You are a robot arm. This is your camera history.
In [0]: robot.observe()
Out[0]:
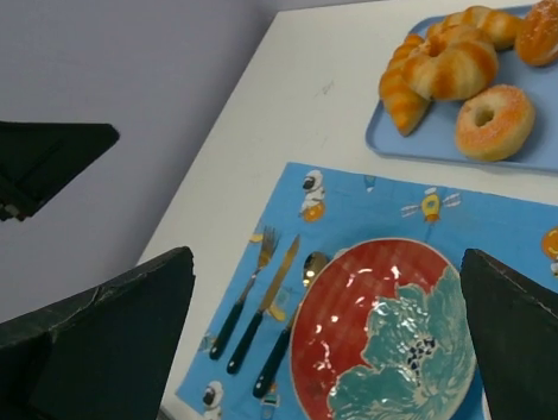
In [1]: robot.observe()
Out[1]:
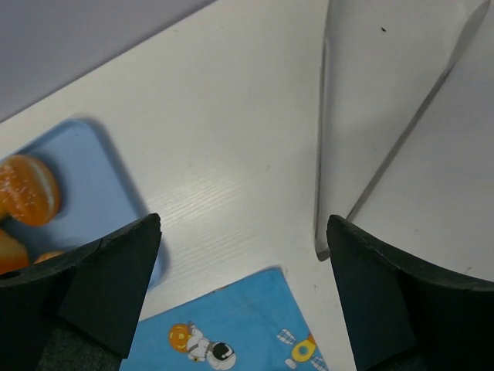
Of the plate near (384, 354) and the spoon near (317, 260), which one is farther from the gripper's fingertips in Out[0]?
spoon

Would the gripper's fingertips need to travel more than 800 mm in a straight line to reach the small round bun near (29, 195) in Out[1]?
nope

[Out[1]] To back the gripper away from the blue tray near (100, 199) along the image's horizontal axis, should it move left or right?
right

